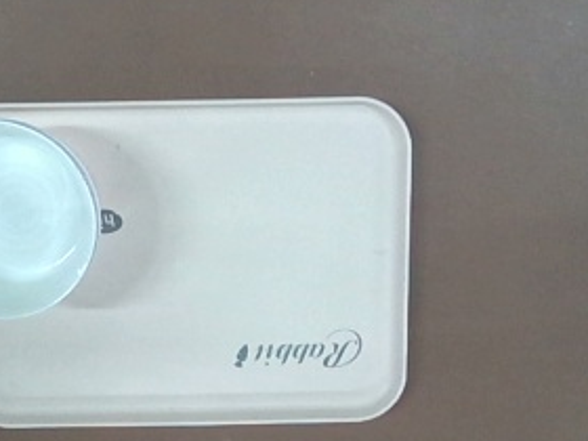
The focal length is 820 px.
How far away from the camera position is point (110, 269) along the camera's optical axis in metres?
0.542

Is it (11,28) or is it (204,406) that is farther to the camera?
(204,406)

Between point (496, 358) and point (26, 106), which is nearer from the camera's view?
point (26, 106)

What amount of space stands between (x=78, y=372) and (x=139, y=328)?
54mm

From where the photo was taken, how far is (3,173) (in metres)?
0.507

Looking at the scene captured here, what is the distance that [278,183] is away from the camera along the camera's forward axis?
536mm

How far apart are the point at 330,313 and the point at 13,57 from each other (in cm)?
26.6

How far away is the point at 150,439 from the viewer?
56.7 centimetres

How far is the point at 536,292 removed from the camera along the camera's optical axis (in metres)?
0.560

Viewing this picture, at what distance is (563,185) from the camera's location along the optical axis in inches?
21.53

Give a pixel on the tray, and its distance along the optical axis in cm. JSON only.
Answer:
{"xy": [257, 261], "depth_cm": 54.5}

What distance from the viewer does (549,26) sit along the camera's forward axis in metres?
0.526

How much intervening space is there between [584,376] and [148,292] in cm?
30.9

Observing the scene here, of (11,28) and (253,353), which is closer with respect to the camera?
(11,28)

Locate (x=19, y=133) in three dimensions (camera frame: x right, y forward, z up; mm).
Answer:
(-161, 474, 51)

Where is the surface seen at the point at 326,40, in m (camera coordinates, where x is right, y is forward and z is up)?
(0.020, 0.521, 0.113)

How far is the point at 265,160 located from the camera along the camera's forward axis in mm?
533

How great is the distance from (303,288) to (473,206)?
12.6 cm
